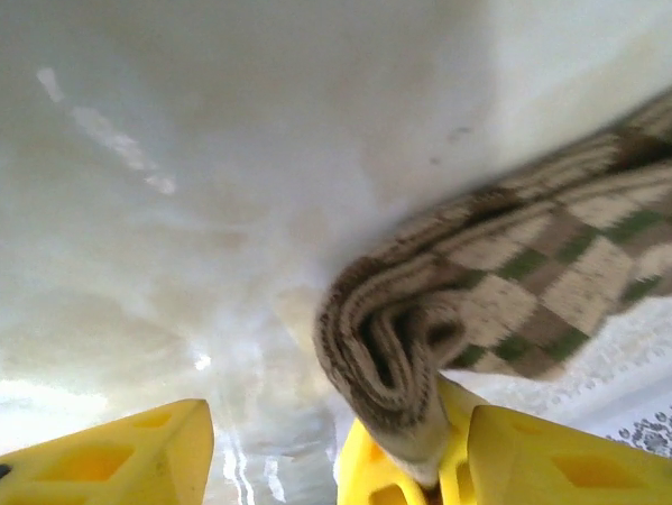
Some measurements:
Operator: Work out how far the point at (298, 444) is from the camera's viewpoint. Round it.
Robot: 20 cm
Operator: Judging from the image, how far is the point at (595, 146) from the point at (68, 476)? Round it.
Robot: 11 cm
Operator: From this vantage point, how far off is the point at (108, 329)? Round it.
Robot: 8 cm
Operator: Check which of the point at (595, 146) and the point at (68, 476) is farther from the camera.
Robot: the point at (595, 146)
